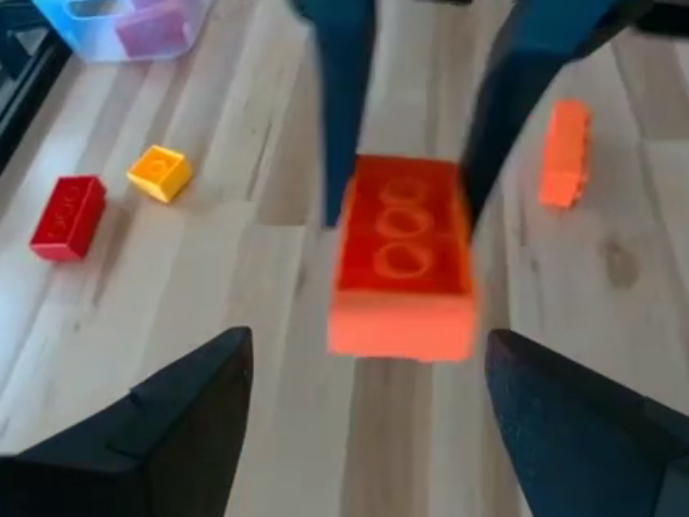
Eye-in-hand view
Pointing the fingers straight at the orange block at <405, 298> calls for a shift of 0.4 centimetres right and 1.3 centimetres up.
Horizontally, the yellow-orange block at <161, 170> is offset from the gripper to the left.
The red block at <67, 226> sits 33.6 centimetres from the gripper's fingertips.
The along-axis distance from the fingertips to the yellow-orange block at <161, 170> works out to 29.6 centimetres.
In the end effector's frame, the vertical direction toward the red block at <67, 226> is down.
